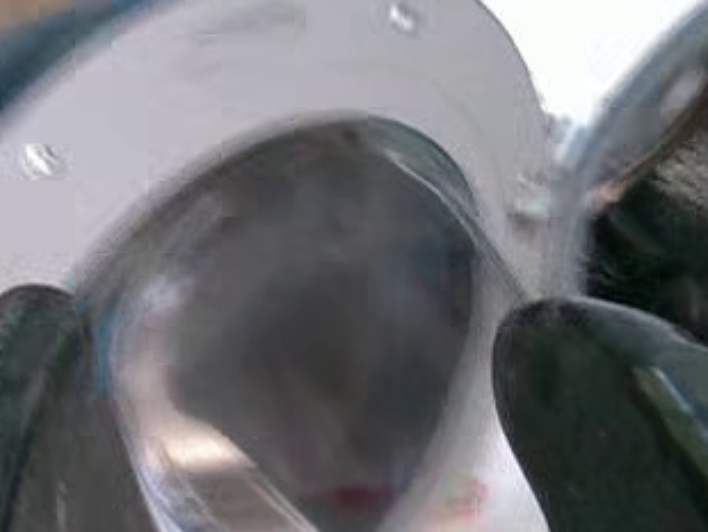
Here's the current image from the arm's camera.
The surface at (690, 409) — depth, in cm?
Approx. 7.2 cm
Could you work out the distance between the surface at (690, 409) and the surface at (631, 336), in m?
Approx. 0.011 m
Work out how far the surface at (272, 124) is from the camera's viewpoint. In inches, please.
Approx. 14.4 in
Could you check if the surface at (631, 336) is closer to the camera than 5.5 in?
Yes
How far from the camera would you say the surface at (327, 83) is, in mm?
Approx. 378 mm
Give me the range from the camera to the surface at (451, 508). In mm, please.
Approx. 464 mm
